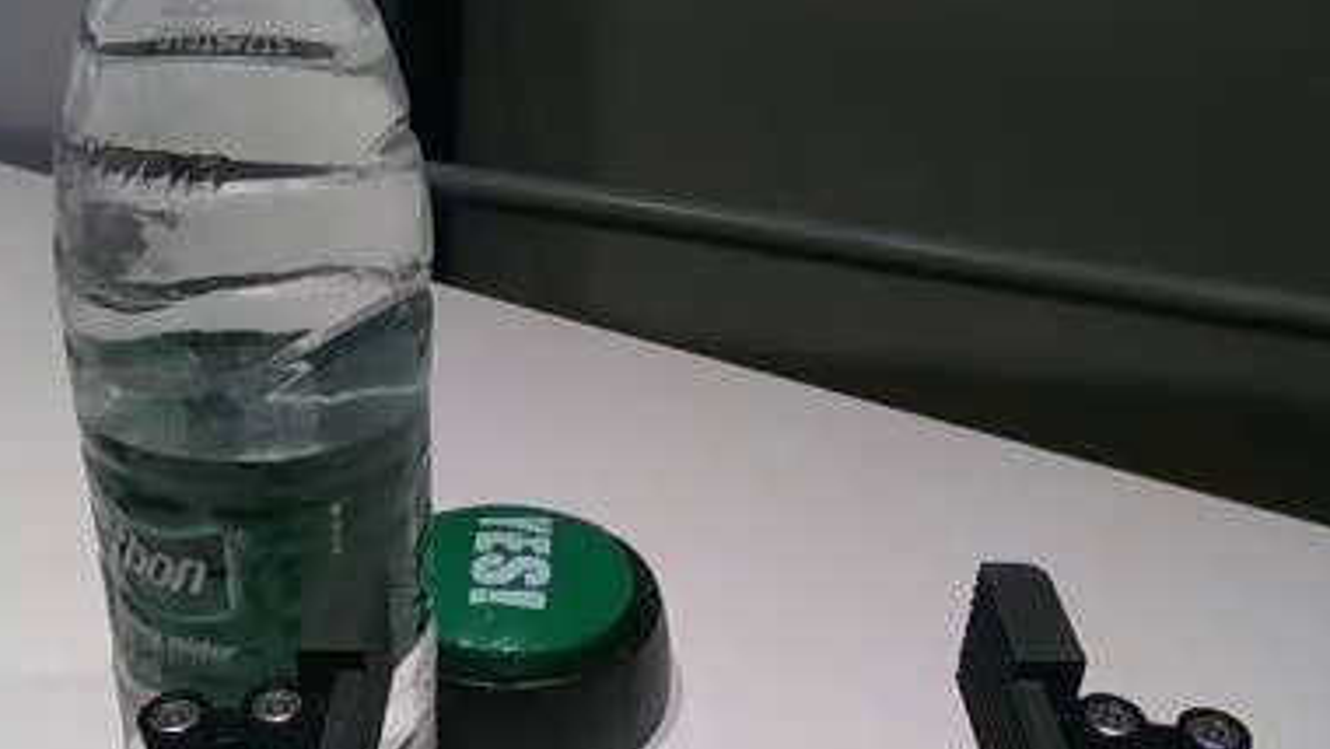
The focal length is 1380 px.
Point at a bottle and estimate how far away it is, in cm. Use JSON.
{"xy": [243, 236], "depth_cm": 19.1}
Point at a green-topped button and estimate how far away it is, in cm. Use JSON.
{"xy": [547, 603], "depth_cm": 30.7}
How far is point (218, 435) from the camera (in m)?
0.203
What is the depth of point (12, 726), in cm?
31.8
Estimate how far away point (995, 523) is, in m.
0.426
